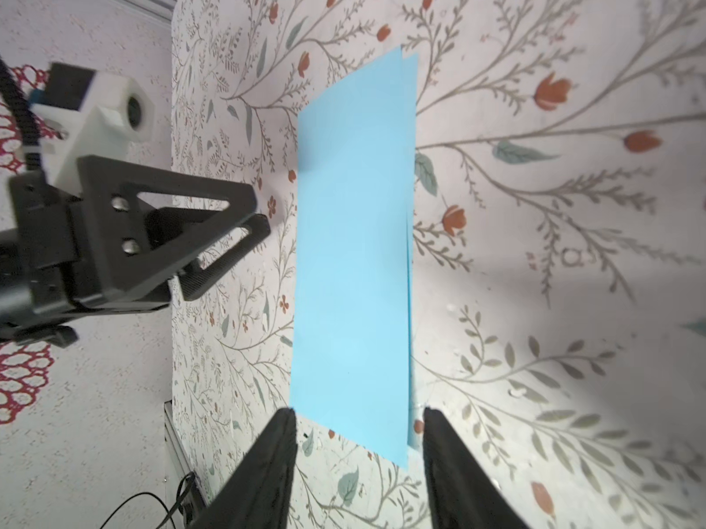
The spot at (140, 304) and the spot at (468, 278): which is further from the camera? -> the spot at (140, 304)
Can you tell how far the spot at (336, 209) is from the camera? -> 0.190 meters
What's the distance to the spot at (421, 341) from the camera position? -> 0.144 meters
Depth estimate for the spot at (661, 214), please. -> 0.081 meters
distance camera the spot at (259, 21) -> 0.263 meters
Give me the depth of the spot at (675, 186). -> 0.079 meters
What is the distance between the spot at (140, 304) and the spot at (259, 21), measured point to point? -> 0.246 meters
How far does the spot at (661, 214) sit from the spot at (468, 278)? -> 0.061 meters
